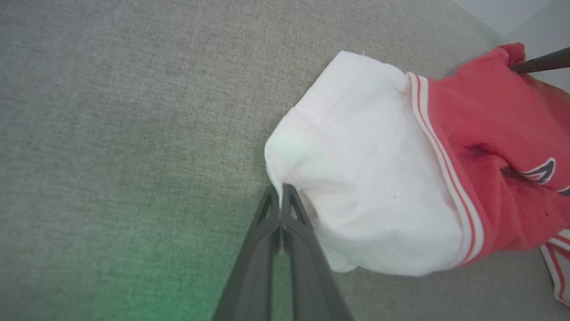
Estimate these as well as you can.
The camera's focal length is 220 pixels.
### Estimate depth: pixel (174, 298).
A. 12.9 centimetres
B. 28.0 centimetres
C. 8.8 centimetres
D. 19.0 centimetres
C.

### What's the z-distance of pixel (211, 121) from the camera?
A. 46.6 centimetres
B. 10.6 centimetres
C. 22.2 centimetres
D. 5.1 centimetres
B.

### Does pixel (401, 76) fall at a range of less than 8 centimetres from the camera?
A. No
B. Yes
A.

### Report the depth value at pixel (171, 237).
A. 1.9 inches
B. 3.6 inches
B.

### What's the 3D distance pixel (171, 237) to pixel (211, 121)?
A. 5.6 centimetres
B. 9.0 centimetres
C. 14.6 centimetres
A.

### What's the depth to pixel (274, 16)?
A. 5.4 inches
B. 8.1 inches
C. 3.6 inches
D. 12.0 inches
A.

